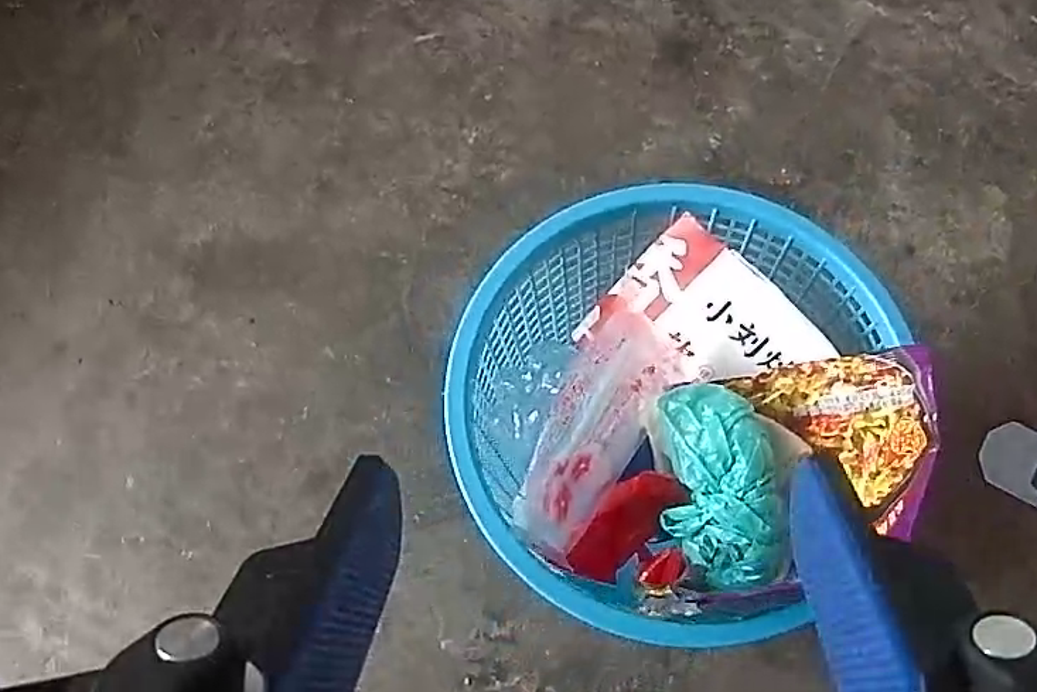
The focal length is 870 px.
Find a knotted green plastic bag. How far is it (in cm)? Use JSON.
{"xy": [732, 531], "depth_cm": 41.3}
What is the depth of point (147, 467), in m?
0.597
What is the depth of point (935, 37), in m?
0.873
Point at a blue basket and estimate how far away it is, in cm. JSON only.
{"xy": [535, 295], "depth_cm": 47.3}
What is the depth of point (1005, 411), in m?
0.669
